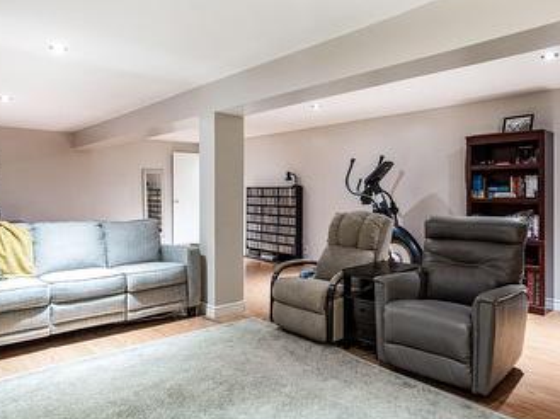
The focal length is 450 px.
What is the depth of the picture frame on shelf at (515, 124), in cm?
451.2
